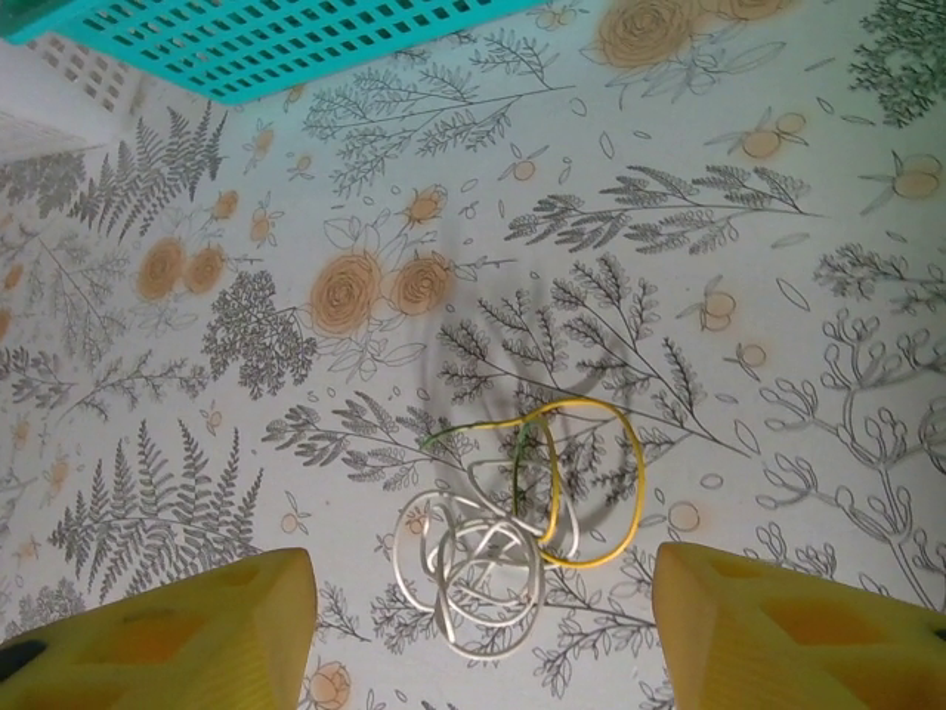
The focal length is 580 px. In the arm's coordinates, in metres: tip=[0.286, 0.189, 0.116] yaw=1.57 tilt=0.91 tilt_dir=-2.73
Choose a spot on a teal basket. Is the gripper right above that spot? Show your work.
Teal basket: at (228, 51)
Going straight down, the gripper lands at: (632, 572)
Error right in the image ≈ -0.160 m
Error up in the image ≈ 0.248 m
Image right, in the arm's axes = (cos(yaw), sin(yaw)) = (cos(1.57), sin(1.57)) = (0.001, 1.000)
Image up, in the arm's axes = (-sin(yaw), cos(yaw)) = (-1.000, 0.001)
Move = error right × image right + error up × image up = -0.160 × (0.001, 1.000) + 0.248 × (-1.000, 0.001) = (-0.248, -0.160) m
New position = tip + move = (0.286, 0.189) + (-0.248, -0.160) = (0.038, 0.029) m
Length of the move = √((-0.248)² + (-0.160)²) = 0.295 m
Lined up (within 0.02 m)? 0.295 ≥ 0.02, so no
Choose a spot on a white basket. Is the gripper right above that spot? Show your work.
White basket: at (67, 95)
Going straight down, the gripper lands at: (632, 572)
Error right in the image ≈ -0.304 m
Error up in the image ≈ 0.284 m
Image right, in the arm's axes = (cos(yaw), sin(yaw)) = (cos(1.57), sin(1.57)) = (0.001, 1.000)
Image up, in the arm's axes = (-sin(yaw), cos(yaw)) = (-1.000, 0.001)
Move = error right × image right + error up × image up = -0.304 × (0.001, 1.000) + 0.284 × (-1.000, 0.001) = (-0.284, -0.304) m
New position = tip + move = (0.286, 0.189) + (-0.284, -0.304) = (0.002, -0.115) m
Length of the move = √((-0.284)² + (-0.304)²) = 0.416 m
Lined up (within 0.02 m)? 0.416 ≥ 0.02, so no
